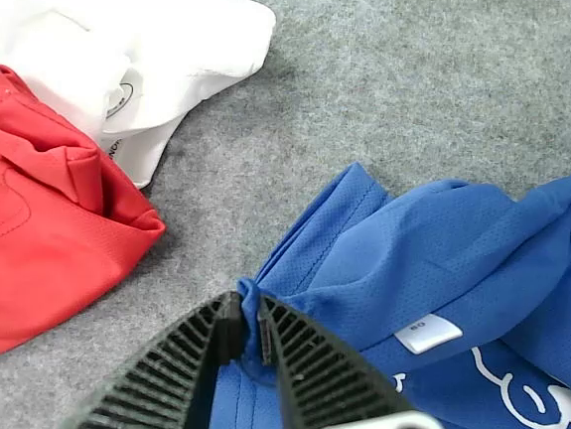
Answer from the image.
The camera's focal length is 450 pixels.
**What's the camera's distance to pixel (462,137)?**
About 0.219 m.

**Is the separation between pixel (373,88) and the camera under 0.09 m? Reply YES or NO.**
NO.

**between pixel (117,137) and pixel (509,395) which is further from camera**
Pixel (117,137).

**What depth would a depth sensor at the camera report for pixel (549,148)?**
About 0.215 m.

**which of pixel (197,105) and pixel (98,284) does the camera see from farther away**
Pixel (197,105).

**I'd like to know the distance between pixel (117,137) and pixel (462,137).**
About 0.165 m.

